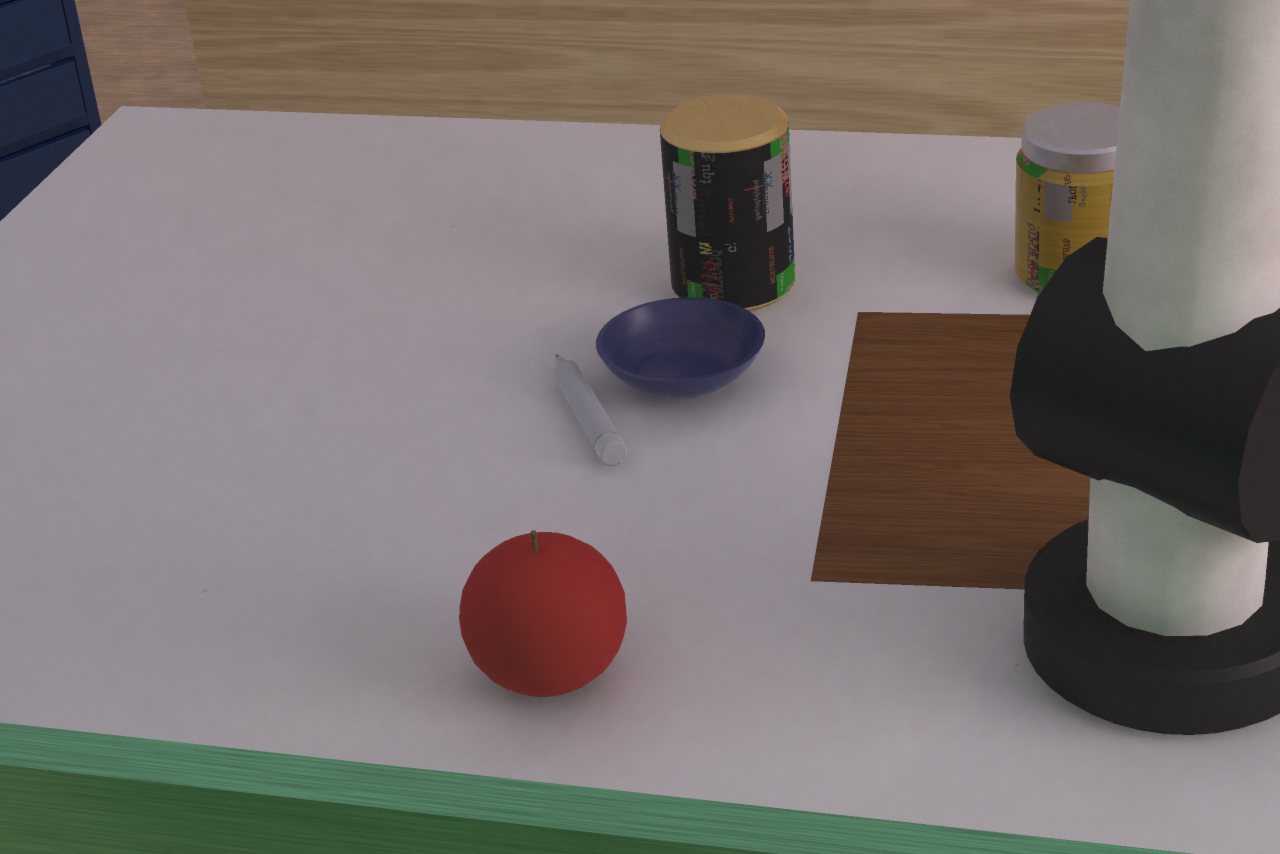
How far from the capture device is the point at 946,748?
976 mm

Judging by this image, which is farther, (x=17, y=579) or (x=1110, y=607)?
(x=17, y=579)

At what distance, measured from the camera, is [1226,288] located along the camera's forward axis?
889 mm

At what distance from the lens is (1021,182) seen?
4.218ft

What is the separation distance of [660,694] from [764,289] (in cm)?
35.9

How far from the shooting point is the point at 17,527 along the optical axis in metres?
1.180

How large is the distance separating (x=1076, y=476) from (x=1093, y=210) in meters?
0.190

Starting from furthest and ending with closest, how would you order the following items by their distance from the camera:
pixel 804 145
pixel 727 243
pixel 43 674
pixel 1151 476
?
pixel 804 145
pixel 727 243
pixel 43 674
pixel 1151 476

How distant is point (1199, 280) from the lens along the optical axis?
88.8 cm

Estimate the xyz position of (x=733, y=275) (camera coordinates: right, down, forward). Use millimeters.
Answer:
(54, -88, 1302)

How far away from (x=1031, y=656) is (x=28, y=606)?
491 millimetres

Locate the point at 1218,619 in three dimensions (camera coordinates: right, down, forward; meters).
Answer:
(0.249, 0.083, 0.971)

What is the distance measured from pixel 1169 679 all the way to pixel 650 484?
318mm

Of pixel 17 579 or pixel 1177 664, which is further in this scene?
pixel 17 579

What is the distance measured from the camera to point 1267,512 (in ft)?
3.014

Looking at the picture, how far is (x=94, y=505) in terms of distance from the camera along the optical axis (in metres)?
1.193

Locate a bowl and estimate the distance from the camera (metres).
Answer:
(680, 346), 1.281 metres

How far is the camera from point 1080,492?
3.725 ft
